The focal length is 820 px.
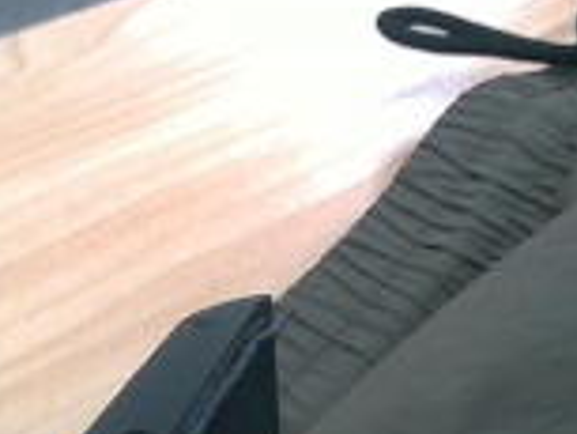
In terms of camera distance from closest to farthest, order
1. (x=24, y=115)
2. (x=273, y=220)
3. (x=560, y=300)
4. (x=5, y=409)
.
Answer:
(x=560, y=300), (x=5, y=409), (x=273, y=220), (x=24, y=115)

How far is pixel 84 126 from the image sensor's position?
266 millimetres

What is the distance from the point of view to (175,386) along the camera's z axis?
8.1cm

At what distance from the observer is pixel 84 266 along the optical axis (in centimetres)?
22.7

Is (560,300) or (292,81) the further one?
(292,81)

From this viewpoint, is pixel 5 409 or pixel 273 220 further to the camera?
pixel 273 220

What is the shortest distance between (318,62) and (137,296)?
106 millimetres

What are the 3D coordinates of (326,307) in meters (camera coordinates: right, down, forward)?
(0.009, 0.021, 0.187)

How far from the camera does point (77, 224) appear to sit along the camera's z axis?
0.238 m

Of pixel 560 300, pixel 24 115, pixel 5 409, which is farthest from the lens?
pixel 24 115

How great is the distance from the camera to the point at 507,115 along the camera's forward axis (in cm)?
20.8

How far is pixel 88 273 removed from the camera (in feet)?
0.739

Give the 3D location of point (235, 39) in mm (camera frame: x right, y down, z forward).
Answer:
(-16, -59, 291)

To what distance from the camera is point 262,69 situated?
0.914ft

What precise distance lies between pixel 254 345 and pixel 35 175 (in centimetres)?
17.6

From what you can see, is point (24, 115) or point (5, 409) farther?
point (24, 115)

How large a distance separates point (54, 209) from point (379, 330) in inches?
4.25

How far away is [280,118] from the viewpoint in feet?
0.857

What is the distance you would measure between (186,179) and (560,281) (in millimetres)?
125

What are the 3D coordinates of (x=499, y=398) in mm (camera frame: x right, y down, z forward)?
(37, 32, 138)

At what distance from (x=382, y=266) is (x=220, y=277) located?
49 mm

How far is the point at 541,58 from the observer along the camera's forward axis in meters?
0.241

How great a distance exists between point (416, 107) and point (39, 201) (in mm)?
114
